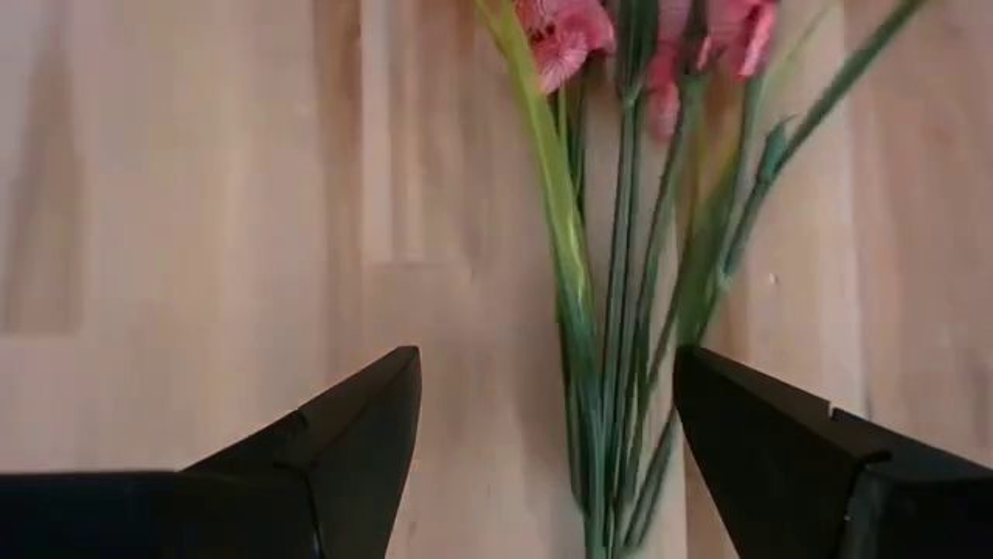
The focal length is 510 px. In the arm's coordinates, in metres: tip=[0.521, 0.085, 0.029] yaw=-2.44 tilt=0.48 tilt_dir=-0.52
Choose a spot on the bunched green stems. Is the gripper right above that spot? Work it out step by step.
Bunched green stems: at (622, 311)
Where the gripper would land: (562, 358)
Offset right in the picture ≈ 0.015 m
Offset up in the picture ≈ 0.012 m
Picture right, in the arm's axes = (cos(yaw), sin(yaw)) = (cos(-2.44), sin(-2.44)) = (-0.764, -0.645)
Picture up, in the arm's axes = (-sin(yaw), cos(yaw)) = (0.645, -0.764)
Move = offset right × picture right + offset up × picture up = 0.015 × (-0.764, -0.645) + 0.012 × (0.645, -0.764) = (-0.004, -0.019) m
Goal = tip + move = (0.521, 0.085) + (-0.004, -0.019) = (0.517, 0.066) m
Length of the move = √((-0.004)² + (-0.019)²) = 0.019 m
Lined up (within 0.02 m)? 0.019 < 0.02, so yes
